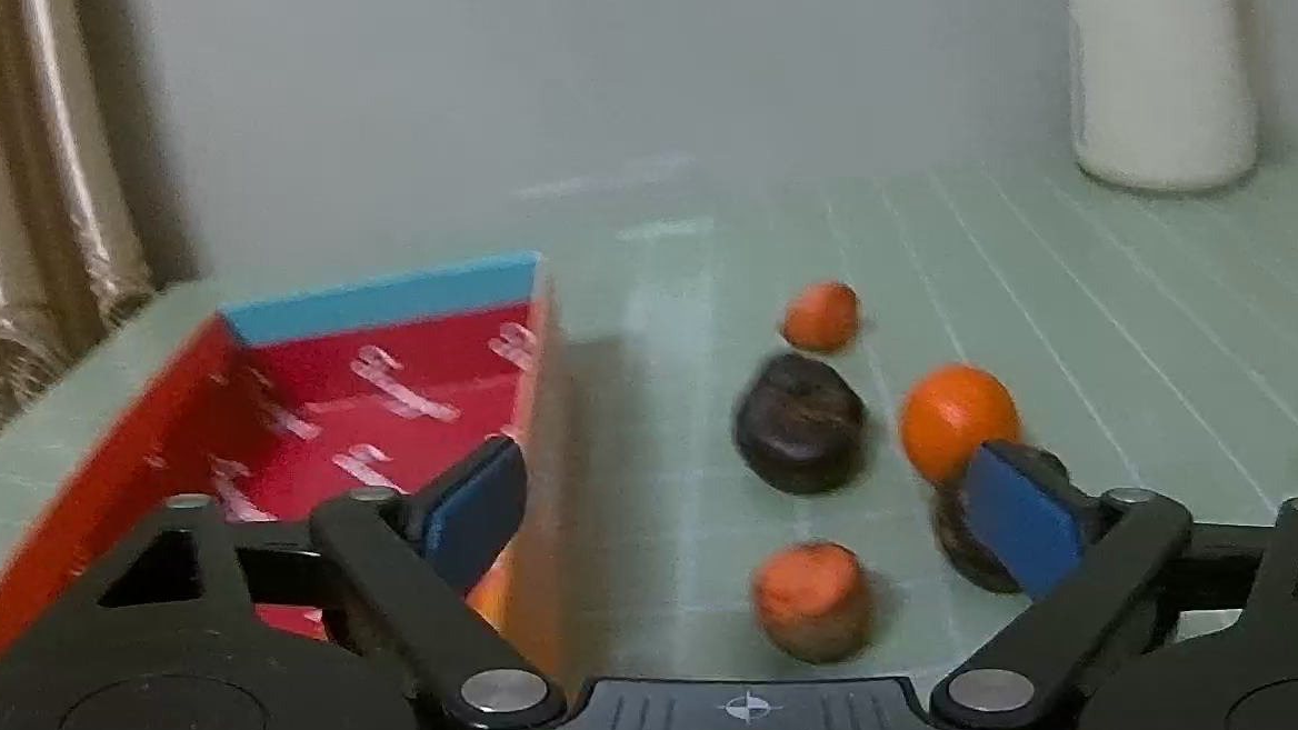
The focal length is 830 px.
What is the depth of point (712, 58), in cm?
57.7
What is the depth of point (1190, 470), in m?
0.24
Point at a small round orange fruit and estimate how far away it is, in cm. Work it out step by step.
Pixel: (956, 408)
Opposite edges: (904, 447), (1004, 387)
Span in the image = √((1004 - 904)² + (447 - 387)²) = 117 px
Physical span ≈ 3.7 cm
Distance = focal length × physical span / span in the image = 830 × 3.7 / 117 = 26.2 cm
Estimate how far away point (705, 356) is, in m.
0.37
